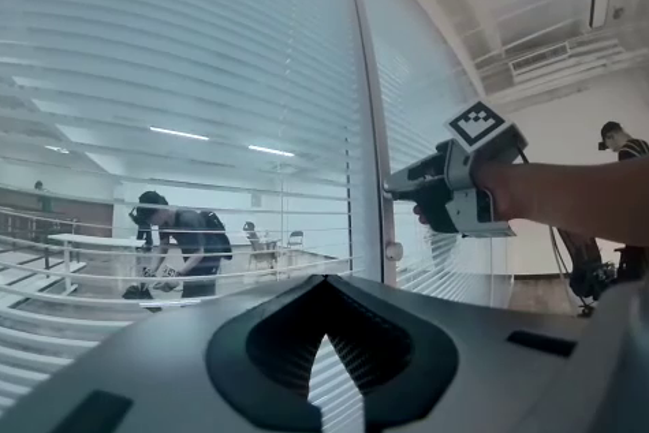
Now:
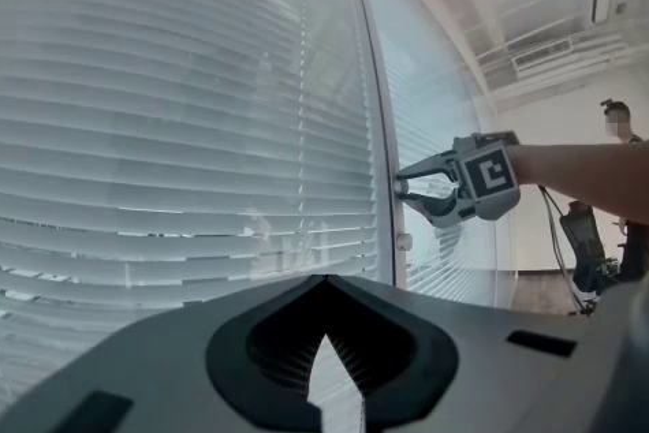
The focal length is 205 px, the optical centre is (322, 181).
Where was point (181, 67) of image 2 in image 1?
[171, 71]
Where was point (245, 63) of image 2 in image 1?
[235, 66]
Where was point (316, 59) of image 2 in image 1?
[308, 62]
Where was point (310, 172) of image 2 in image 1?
[300, 176]
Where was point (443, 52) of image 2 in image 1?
[439, 55]
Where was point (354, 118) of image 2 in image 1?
[346, 121]
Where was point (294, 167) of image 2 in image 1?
[283, 170]
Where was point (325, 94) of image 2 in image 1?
[317, 97]
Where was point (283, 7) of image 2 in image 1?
[275, 10]
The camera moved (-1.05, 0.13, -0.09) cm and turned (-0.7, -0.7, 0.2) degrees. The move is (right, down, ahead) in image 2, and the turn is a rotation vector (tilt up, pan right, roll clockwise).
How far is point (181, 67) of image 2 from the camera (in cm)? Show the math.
In image 1: (171, 71)
Lens distortion: too large to triangulate
Depth by eye ≈ 18.2 cm
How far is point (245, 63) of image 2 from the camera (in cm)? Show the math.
In image 1: (235, 66)
Lens distortion: too large to triangulate
Depth by eye ≈ 23.1 cm
